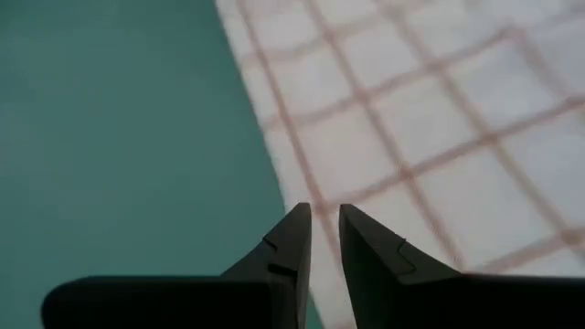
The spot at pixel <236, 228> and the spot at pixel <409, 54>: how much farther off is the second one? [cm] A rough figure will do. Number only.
3

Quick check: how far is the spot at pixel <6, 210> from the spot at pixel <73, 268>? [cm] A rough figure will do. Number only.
10

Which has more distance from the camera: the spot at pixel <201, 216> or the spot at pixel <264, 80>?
spot at pixel <264, 80>

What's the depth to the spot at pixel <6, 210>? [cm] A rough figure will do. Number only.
26

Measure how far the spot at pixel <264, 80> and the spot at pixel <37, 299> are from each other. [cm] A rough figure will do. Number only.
24

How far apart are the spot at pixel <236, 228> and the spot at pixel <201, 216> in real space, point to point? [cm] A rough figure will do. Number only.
3

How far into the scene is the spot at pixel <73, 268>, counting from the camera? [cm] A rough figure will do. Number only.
22

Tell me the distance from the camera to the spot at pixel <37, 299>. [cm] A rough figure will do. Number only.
22

